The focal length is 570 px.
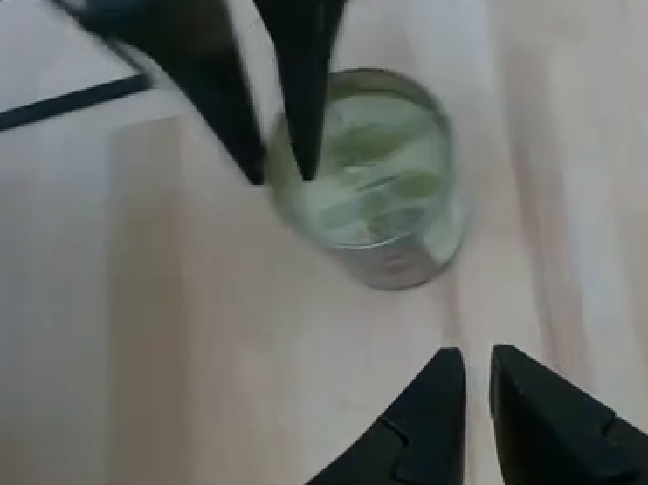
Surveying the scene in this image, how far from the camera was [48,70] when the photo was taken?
15.88 inches

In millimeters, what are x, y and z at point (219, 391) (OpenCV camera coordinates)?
(-55, 81, 316)

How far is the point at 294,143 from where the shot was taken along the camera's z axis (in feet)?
0.723

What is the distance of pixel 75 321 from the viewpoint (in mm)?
352

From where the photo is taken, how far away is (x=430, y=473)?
0.058 m

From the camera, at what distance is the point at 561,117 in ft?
0.969

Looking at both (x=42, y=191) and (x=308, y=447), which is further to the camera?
(x=42, y=191)

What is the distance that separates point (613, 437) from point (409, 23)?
31.5 centimetres

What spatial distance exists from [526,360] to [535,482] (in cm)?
2.5

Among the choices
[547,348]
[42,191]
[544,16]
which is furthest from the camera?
[42,191]

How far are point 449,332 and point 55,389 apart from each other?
0.227 m

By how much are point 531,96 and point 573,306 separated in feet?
0.391

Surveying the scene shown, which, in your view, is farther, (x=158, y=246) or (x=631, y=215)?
(x=158, y=246)

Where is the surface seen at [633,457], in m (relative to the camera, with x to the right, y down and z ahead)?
(0.034, 0.024, 0.057)

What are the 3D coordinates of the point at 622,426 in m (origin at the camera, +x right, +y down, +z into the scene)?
(0.037, 0.023, 0.064)

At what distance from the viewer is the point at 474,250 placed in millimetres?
292

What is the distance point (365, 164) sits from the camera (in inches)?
8.56

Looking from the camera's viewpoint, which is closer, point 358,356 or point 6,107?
point 358,356

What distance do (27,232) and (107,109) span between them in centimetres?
9.0

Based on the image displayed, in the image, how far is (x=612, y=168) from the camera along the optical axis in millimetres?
281

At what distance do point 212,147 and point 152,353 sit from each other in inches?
4.89

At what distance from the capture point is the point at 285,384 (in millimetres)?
305

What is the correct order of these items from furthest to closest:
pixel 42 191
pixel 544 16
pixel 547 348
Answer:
pixel 42 191
pixel 544 16
pixel 547 348
